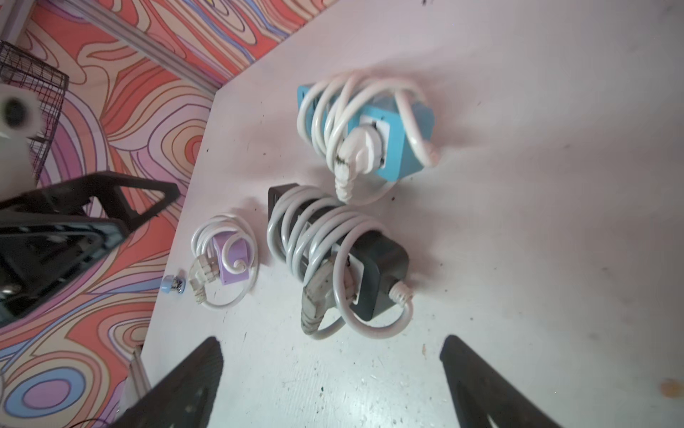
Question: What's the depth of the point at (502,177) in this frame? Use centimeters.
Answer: 17

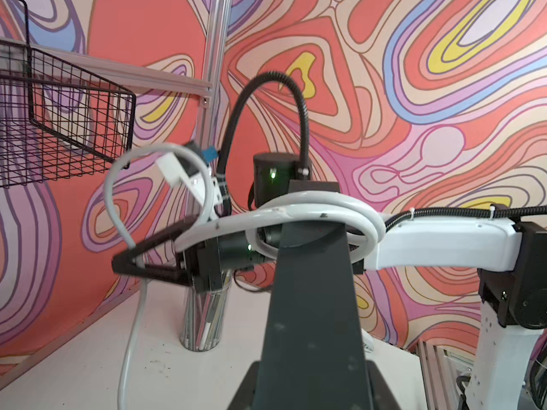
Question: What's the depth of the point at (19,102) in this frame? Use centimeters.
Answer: 43

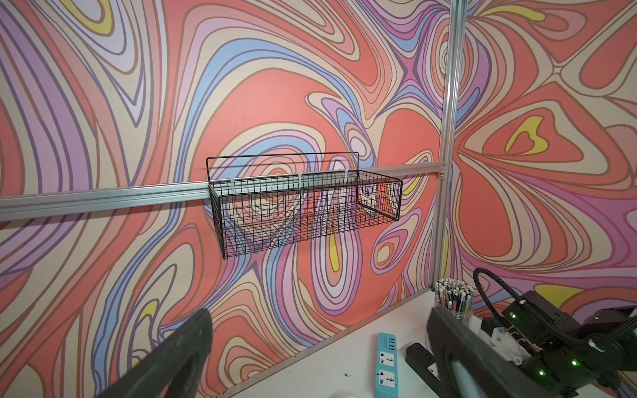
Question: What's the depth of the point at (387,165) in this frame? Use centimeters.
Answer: 71

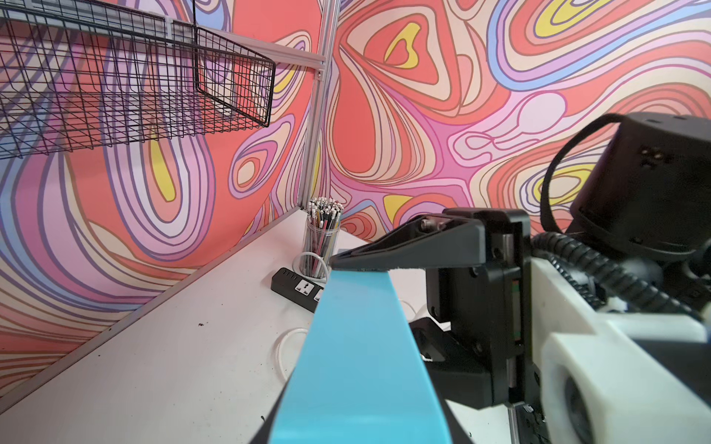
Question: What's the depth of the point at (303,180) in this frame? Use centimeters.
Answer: 91

